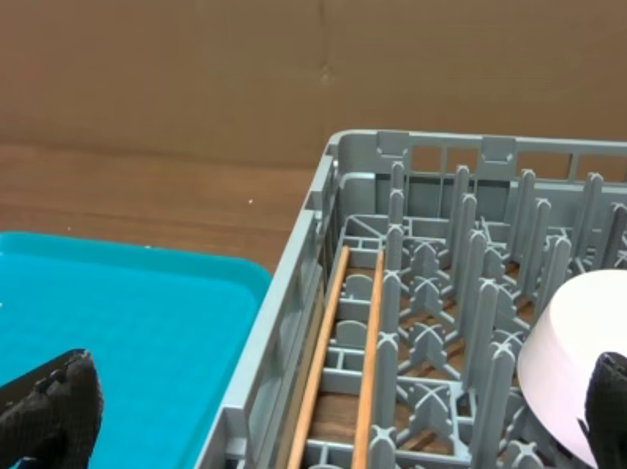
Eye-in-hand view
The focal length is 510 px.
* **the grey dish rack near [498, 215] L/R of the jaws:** right
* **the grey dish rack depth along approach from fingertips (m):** 0.360
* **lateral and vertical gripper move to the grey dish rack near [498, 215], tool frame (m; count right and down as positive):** (0.146, 0.151)
